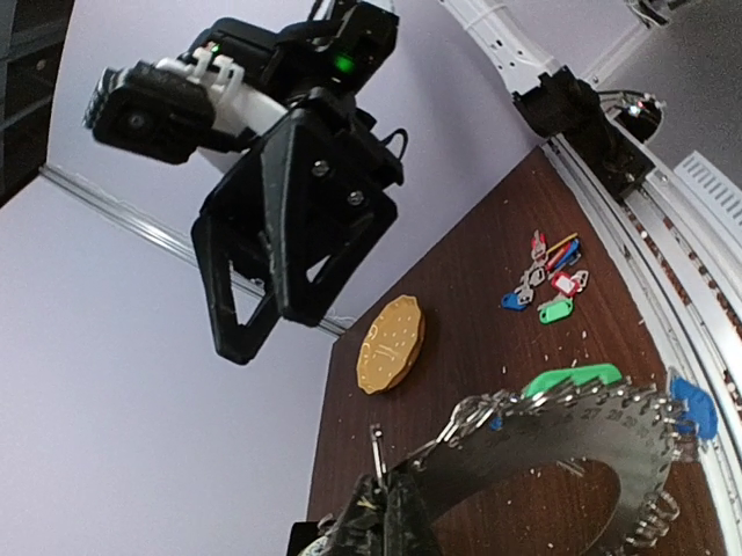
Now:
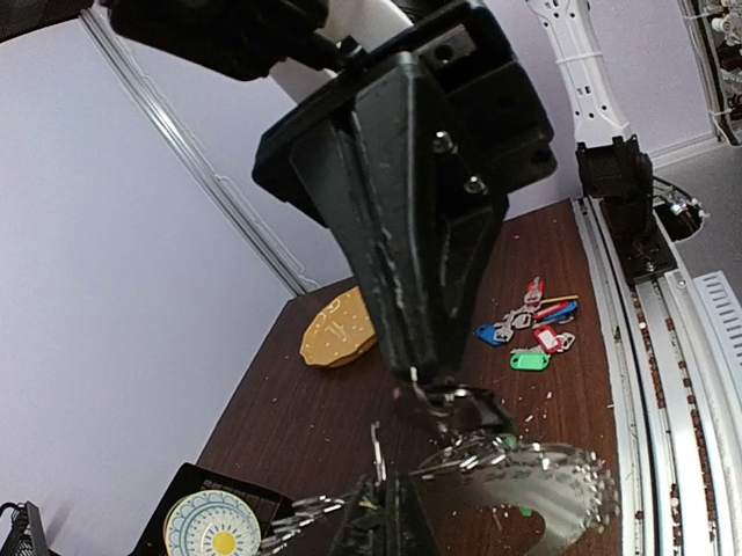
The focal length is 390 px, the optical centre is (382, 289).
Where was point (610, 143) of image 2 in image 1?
[538, 83]
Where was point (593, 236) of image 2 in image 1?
[572, 171]
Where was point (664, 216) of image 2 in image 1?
[626, 122]
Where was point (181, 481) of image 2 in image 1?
[297, 539]
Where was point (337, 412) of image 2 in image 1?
[410, 426]
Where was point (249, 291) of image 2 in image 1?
[294, 350]
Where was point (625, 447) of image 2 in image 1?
[669, 354]
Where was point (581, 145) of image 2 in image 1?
[515, 94]
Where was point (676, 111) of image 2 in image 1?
[597, 19]
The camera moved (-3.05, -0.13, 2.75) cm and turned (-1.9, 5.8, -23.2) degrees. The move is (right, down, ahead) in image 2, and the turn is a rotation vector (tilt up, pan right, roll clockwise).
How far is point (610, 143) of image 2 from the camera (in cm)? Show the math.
Same point in image 1: (538, 83)
Lens distortion: too large to triangulate
Estimated depth ≈ 36.1 cm
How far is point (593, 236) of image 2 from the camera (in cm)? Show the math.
Same point in image 1: (572, 171)
Lens distortion: too large to triangulate
Estimated depth ≈ 51.1 cm
